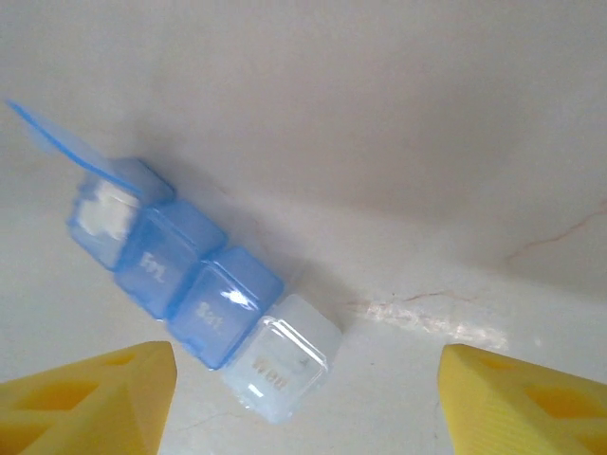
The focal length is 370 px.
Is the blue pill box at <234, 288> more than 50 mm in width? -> No.
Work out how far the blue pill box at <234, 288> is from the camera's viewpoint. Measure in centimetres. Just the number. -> 12.6
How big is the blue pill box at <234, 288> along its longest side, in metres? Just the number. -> 0.042
